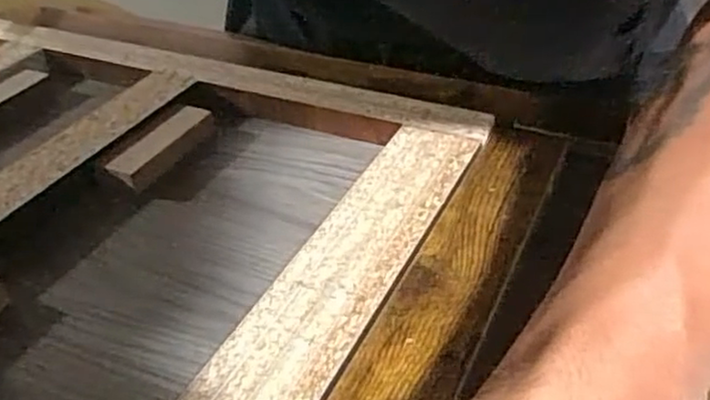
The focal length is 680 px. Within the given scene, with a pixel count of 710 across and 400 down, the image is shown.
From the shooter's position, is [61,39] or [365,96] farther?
[61,39]

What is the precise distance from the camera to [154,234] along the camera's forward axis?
0.38 meters

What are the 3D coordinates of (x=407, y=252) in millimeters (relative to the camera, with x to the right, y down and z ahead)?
(25, 25, 326)

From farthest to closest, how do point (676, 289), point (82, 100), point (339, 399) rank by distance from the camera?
point (82, 100) > point (339, 399) > point (676, 289)

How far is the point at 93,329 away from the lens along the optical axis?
31.4 cm

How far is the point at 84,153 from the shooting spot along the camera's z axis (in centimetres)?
40.6

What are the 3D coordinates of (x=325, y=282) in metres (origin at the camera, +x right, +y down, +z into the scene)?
(-0.014, 0.038, 0.310)

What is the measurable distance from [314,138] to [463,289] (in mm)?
168

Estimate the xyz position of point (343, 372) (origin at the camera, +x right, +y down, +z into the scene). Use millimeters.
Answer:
(-5, 70, 274)

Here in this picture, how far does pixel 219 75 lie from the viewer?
18.94 inches

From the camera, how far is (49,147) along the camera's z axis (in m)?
0.41

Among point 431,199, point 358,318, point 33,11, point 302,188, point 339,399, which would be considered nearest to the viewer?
point 339,399

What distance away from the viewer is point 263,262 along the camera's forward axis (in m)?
0.35

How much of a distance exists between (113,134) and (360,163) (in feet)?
0.51

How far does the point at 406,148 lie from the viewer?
1.301 ft

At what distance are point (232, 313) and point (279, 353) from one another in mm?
53

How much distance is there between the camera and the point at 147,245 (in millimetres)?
372

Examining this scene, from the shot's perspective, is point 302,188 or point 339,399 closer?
point 339,399

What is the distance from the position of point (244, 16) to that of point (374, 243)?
327 mm

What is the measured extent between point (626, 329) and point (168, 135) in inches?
12.68

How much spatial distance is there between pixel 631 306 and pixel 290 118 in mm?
304

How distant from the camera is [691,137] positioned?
216mm

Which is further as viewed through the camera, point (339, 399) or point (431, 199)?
point (431, 199)
